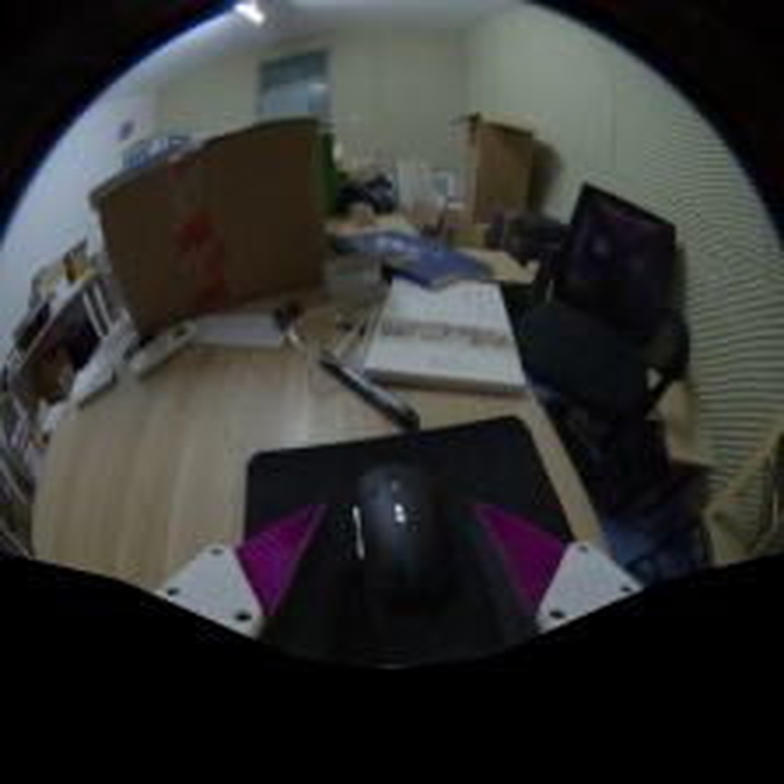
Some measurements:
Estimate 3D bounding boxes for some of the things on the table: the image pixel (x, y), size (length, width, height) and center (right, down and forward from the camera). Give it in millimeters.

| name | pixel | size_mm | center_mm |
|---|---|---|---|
| black marker pen | [397, 411] | [136, 16, 17] | [-30, 0, 309] |

